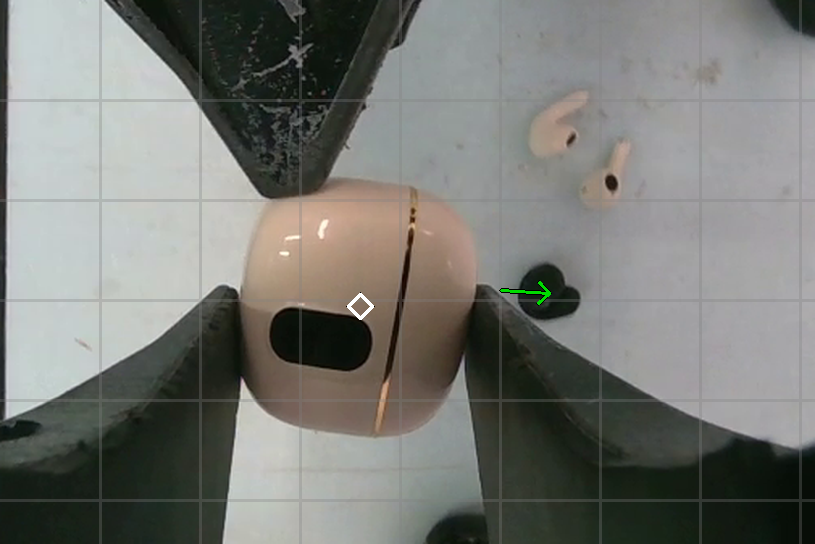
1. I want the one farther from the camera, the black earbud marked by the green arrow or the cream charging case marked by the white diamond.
black earbud
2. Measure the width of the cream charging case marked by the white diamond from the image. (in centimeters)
4
